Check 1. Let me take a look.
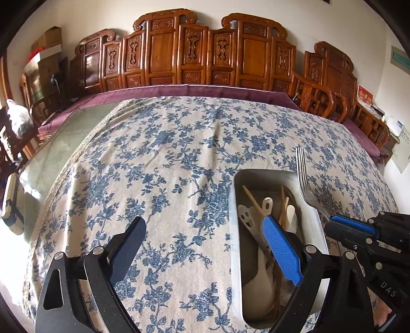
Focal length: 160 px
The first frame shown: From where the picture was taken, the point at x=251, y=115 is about 0.46 metres away.
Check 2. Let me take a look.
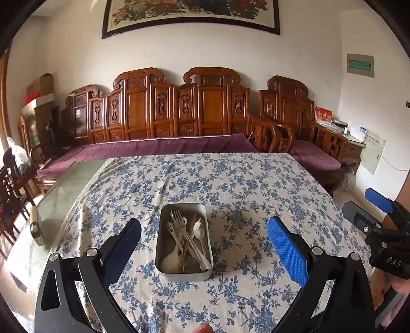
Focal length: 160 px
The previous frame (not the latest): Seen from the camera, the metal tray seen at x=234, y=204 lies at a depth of 0.18 metres.
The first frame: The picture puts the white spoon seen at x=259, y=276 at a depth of 0.15 metres.
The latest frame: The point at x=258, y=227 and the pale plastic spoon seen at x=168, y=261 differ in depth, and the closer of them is the pale plastic spoon seen at x=168, y=261.
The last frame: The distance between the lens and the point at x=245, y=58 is 1.17 metres.
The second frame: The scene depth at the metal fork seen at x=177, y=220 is 0.41 metres.
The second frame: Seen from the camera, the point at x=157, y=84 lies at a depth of 1.21 metres.
